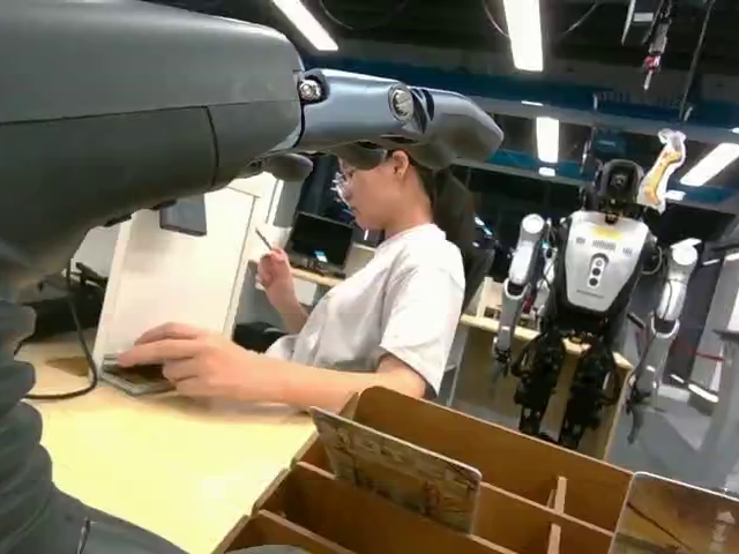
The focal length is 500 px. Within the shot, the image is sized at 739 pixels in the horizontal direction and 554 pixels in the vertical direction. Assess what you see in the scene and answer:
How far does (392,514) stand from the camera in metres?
0.17

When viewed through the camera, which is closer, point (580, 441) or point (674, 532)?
point (674, 532)

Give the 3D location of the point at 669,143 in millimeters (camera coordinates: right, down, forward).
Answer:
(1054, -470, 1723)

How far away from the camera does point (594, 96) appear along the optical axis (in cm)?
314.7

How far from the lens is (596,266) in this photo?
1.73m

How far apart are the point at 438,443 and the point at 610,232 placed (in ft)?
5.73

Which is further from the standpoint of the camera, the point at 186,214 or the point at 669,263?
the point at 669,263

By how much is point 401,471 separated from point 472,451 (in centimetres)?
7.3

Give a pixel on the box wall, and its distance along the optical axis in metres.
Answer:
(476, 443), 0.216 metres

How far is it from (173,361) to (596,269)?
1.59 meters

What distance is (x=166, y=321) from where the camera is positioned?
555mm

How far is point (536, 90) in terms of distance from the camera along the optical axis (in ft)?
10.59

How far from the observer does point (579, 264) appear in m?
1.76

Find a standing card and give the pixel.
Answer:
(395, 470)

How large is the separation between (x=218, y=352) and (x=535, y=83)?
3.30m

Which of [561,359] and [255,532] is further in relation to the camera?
[561,359]

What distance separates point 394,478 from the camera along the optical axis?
16.2cm

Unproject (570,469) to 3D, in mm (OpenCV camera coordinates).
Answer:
(83, 79, 201)

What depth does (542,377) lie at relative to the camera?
6.360ft
